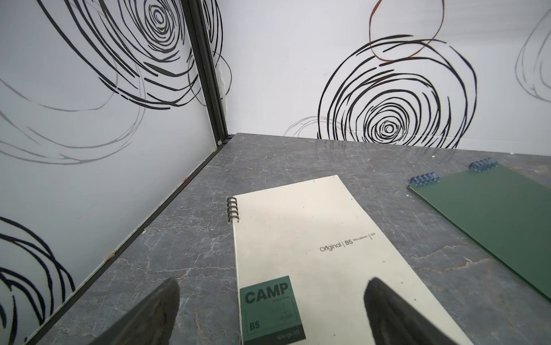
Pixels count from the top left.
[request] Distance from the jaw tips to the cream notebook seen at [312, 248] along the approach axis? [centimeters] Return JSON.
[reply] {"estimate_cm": 11.0}
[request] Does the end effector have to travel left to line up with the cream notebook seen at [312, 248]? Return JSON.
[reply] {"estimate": false}
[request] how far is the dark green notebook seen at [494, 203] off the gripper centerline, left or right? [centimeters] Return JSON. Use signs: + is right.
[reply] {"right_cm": 32.0}
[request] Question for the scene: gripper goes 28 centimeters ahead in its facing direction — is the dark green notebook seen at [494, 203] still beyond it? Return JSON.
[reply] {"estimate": false}
